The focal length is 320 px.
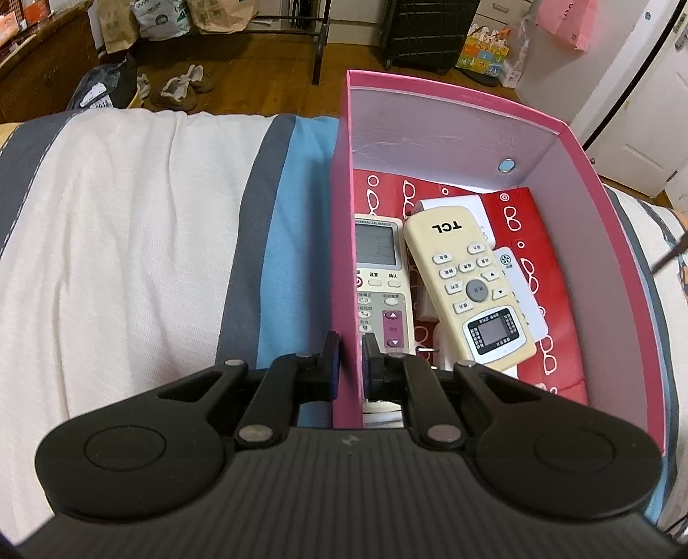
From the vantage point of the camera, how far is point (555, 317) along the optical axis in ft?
0.76

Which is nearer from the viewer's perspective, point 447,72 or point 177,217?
point 177,217

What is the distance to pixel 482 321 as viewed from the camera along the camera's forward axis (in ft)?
0.62

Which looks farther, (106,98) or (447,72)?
(447,72)

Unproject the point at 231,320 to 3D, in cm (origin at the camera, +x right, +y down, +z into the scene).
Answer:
(-8.4, 3.9, 22.0)

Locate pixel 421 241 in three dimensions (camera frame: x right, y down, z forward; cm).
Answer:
(4.9, -1.7, 21.5)

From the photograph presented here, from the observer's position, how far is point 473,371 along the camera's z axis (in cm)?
8.7

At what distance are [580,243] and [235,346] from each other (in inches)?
11.35

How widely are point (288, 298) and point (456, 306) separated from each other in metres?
0.12

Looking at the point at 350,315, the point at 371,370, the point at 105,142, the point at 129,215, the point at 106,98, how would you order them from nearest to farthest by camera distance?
the point at 371,370 < the point at 350,315 < the point at 129,215 < the point at 105,142 < the point at 106,98

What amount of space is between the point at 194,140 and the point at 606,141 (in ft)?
5.04

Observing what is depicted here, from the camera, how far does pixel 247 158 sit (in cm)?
29.6

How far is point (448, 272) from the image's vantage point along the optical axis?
7.96 inches

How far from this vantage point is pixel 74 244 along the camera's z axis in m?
0.21

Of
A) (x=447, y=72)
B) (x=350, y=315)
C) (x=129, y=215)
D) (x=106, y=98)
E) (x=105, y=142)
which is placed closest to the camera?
(x=350, y=315)

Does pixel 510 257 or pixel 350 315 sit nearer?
pixel 350 315

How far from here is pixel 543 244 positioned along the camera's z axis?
26.2cm

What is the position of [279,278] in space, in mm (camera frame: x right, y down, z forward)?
(-53, 9, 243)

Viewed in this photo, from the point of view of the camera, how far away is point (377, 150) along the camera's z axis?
0.27 metres

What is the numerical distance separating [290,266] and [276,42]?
1430mm

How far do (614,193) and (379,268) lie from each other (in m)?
0.47

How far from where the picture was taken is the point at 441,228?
0.22 metres

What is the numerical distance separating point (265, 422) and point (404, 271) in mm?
174
